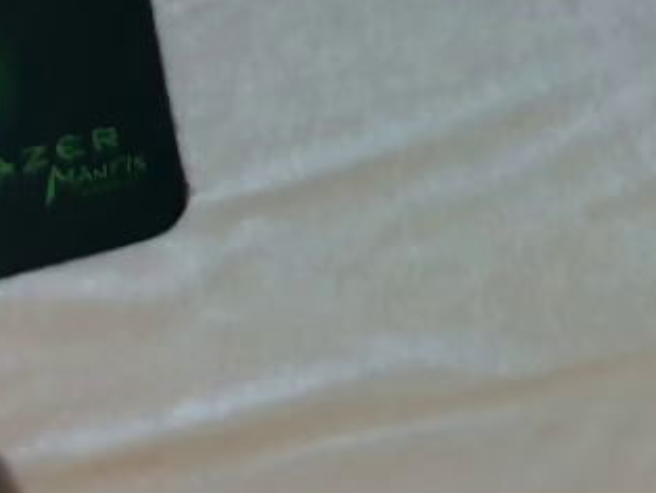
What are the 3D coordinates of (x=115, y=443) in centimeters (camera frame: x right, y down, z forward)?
(-7.2, 6.7, 44.7)

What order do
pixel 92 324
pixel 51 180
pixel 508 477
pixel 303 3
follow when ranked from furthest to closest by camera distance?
pixel 303 3 > pixel 51 180 > pixel 92 324 > pixel 508 477

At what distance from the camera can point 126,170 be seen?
1.750 feet

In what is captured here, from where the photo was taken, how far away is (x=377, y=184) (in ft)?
1.662

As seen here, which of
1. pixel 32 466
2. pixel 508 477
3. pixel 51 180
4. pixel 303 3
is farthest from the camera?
pixel 303 3

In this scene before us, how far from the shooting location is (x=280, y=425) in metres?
0.441

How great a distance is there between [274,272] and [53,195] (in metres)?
0.105

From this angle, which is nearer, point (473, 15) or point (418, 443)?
point (418, 443)

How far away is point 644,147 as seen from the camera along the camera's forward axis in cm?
49.7

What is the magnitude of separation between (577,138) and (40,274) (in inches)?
8.53

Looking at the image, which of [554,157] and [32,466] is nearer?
[32,466]

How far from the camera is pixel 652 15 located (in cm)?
54.7

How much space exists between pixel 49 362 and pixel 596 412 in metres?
0.198

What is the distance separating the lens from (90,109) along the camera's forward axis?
561 millimetres

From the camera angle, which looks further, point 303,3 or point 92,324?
point 303,3

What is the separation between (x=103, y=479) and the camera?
1.440ft

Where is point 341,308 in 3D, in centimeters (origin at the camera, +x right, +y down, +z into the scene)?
(0.5, 2.3, 46.9)

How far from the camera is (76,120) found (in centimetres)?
55.8

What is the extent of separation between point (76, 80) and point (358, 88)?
127 mm

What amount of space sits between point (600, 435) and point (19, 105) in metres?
0.298

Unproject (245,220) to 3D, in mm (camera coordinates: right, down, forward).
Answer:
(-32, -10, 505)

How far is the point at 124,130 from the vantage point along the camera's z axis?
54.9cm
